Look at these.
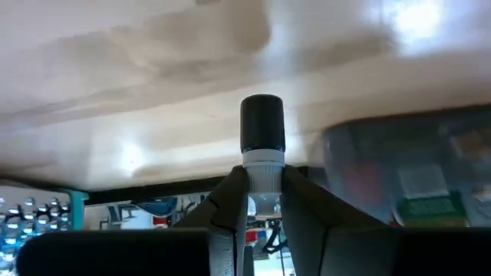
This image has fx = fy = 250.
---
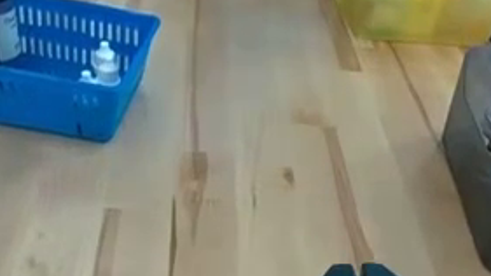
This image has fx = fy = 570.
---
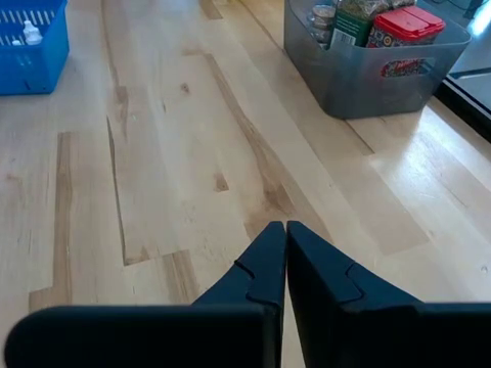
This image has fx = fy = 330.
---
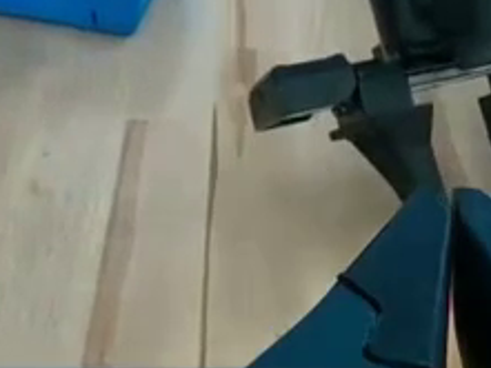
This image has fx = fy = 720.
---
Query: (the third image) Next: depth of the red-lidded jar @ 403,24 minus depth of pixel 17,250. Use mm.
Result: approximately 74 millimeters
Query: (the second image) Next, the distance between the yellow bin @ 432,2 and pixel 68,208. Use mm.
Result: approximately 435 millimeters
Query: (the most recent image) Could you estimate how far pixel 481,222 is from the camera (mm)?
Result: approximately 88 millimeters
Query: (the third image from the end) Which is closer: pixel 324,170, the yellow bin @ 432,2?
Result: pixel 324,170
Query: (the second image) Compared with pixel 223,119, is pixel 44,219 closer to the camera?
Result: yes
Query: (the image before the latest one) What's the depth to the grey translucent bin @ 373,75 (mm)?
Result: approximately 302 millimeters
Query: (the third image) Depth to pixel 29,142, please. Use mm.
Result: approximately 304 millimeters
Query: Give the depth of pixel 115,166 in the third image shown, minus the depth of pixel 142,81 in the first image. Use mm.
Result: 169 millimeters
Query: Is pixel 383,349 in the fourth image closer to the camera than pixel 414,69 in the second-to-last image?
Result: yes
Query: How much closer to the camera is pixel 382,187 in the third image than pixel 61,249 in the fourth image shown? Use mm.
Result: 57 millimeters
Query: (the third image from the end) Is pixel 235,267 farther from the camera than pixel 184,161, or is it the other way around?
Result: pixel 184,161
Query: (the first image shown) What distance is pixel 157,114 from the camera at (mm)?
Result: approximately 153 millimeters
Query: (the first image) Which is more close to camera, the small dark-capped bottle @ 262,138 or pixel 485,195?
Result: the small dark-capped bottle @ 262,138
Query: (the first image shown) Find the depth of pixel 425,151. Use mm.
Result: approximately 174 millimeters
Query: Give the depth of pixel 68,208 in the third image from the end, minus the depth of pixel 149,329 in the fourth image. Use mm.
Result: 66 millimeters
